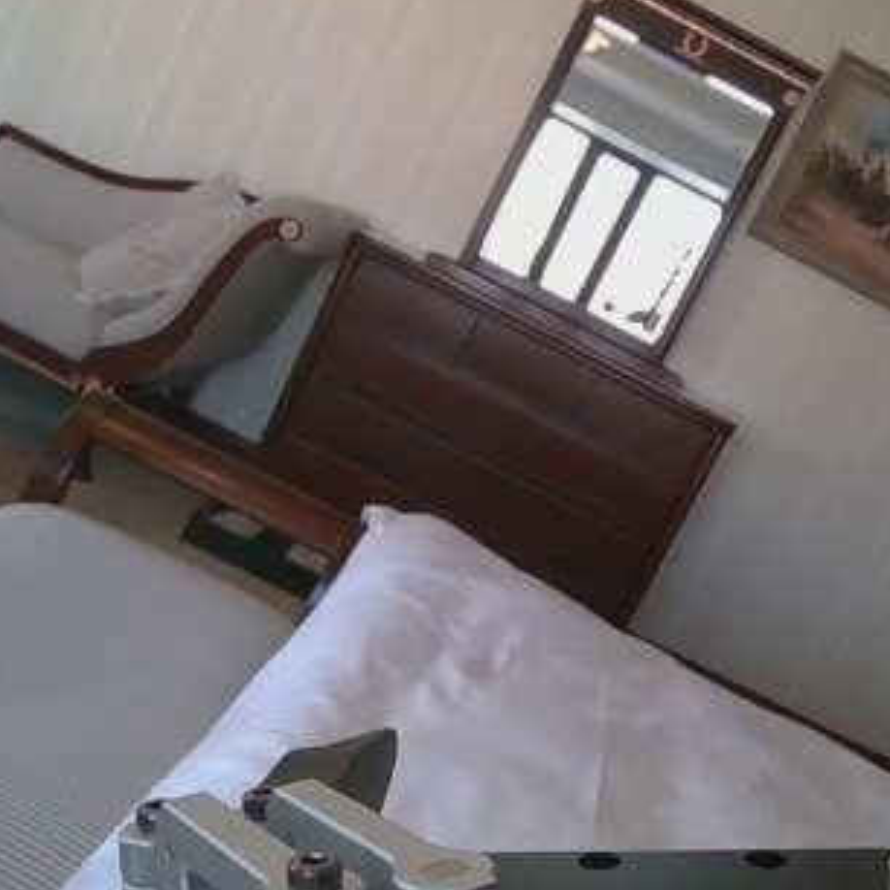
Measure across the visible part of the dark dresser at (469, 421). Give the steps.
True size ~ 112.1 cm
Endpoints: (309, 341), (678, 526)
Size in pixels = sqrt((678 - 309)**2 + (526 - 341)**2) = 413 px
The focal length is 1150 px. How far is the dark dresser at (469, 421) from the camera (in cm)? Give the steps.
Distance from the camera = focal length * true size / size in pixels = 1150 * 112.1 / 413 = 312.1 cm
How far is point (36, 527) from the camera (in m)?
1.50
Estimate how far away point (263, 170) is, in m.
3.46
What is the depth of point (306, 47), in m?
3.40
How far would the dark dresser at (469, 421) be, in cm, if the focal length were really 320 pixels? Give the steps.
Distance from the camera = focal length * true size / size in pixels = 320 * 112.1 / 413 = 86.9 cm
